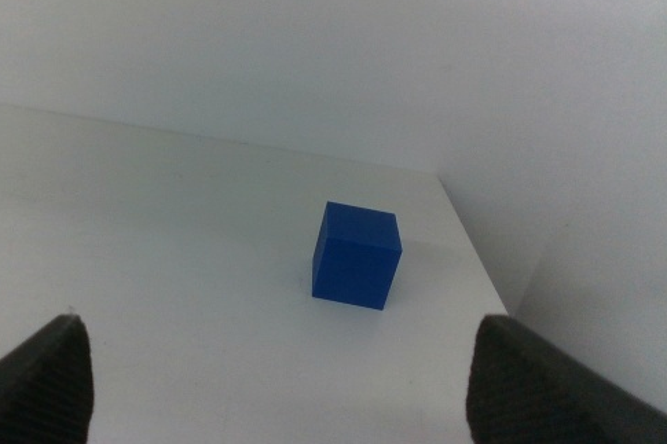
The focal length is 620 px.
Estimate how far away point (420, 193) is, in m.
0.616
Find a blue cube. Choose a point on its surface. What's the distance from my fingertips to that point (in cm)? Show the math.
Where the fingertips would meet: pixel (283, 361), depth ≈ 11.9 cm
Blue cube: pixel (356, 256), depth ≈ 39.7 cm
Ahead = object depth - fingertip depth = 39.7 - 11.9 = 27.8 cm
Right of the fingertips ≈ 6.2 cm
Down from the fingertips ≈ 0.7 cm
Total distance = √(ahead² + right² + down²) = √(27.8² + 6.2² + 0.7²) = 28.5 cm
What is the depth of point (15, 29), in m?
0.601
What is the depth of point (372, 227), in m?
0.410
